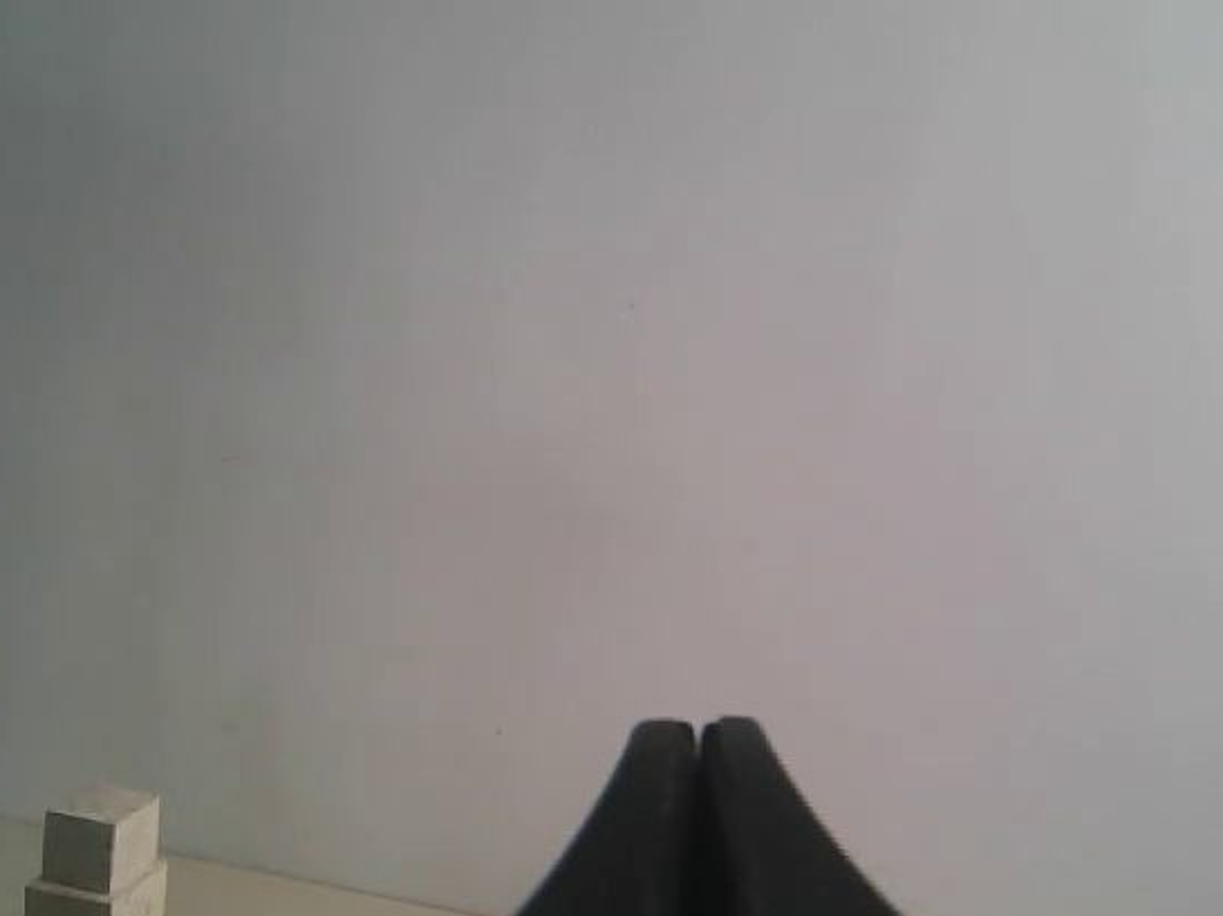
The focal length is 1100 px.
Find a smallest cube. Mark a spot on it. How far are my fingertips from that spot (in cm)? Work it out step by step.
Where the fingertips would meet: at (698, 804), depth: about 12.0 cm
Smallest cube: at (101, 838), depth: about 58.2 cm
Forward = object depth - fingertip depth = 58.2 - 12.0 = 46.2 cm
Right of the fingertips: about -30.5 cm
Down from the fingertips: about 14.6 cm
Distance = sqrt(forward^2 + right^2 + down^2) = sqrt(46.2^2 + (-30.5)^2 + 14.6^2) = 57.3 cm
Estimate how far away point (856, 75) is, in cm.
83.1
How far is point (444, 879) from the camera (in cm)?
95.7
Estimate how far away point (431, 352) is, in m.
0.900
